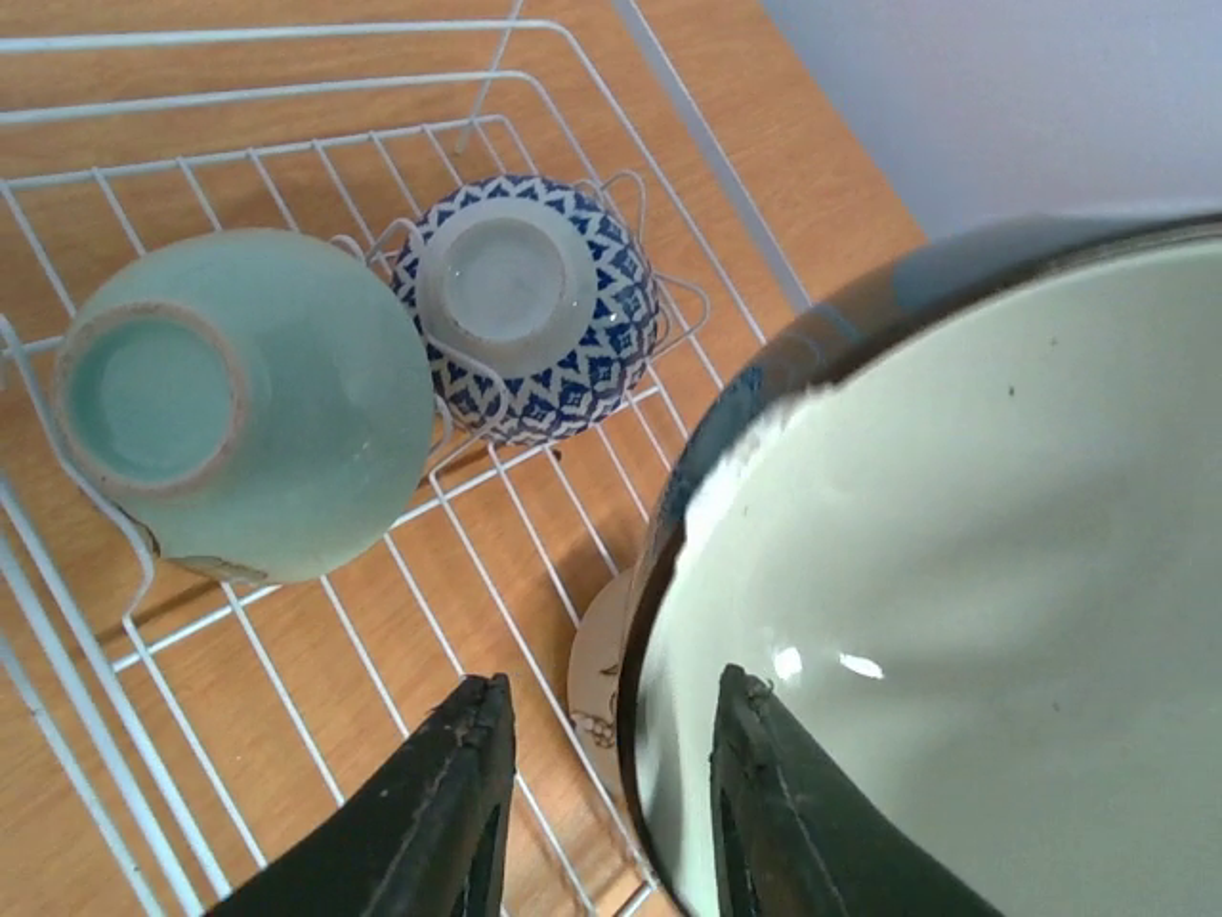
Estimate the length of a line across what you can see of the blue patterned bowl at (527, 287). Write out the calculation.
True span ≈ 10.7 cm
Edge pixels: (482, 182), (586, 429)
Span in pixels = sqrt((586 - 482)^2 + (429 - 182)^2) = 268 px
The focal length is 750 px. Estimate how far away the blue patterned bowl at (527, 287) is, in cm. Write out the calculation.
Distance from the camera = focal length * true span / span in pixels = 750 * 10.7 / 268 = 29.9 cm
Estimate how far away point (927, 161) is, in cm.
67.3
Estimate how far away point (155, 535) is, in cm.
21.3
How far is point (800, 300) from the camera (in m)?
0.34
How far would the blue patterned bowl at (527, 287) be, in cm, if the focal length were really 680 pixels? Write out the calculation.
Distance from the camera = focal length * true span / span in pixels = 680 * 10.7 / 268 = 27.1 cm
